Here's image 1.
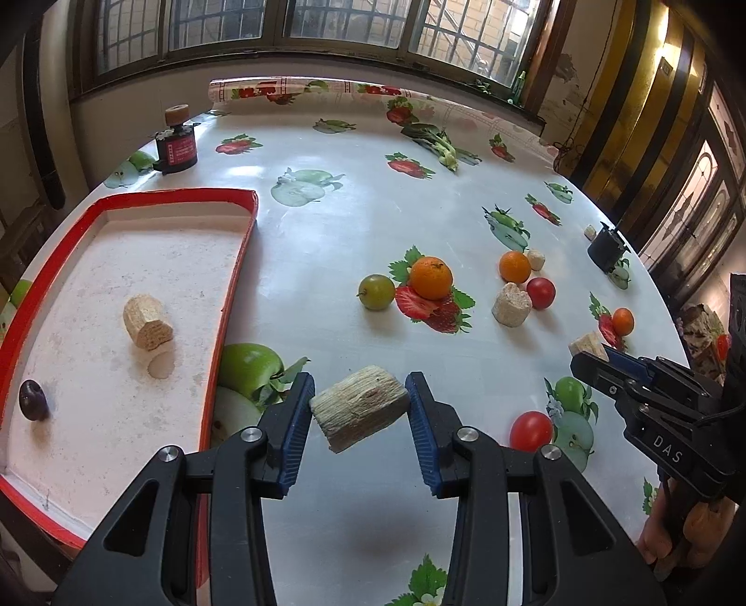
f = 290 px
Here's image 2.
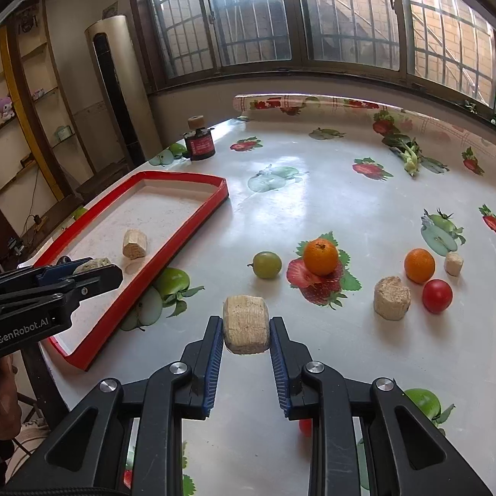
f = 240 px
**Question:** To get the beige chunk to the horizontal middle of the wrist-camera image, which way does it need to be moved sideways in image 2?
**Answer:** Left

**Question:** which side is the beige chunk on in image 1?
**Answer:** Left

